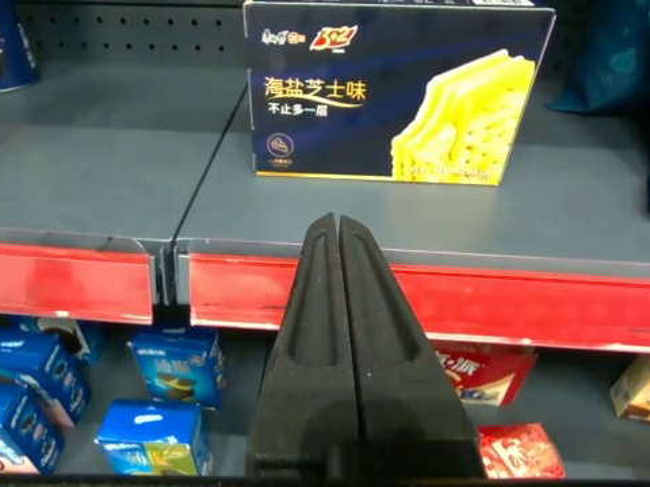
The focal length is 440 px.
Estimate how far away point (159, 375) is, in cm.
57.2
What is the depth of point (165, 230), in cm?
25.5
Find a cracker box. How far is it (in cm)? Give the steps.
Location: (392, 81)
Edge pixels: (249, 92), (528, 92)
Span in pixels = 528 - 249 = 279 px
Physical span ~ 16.3 cm
Depth = focal length * physical span / span in pixels = 440 * 16.3 / 279 = 25.7 cm
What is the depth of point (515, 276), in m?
0.23
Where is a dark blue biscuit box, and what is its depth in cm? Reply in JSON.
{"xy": [12, 357], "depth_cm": 52.0}
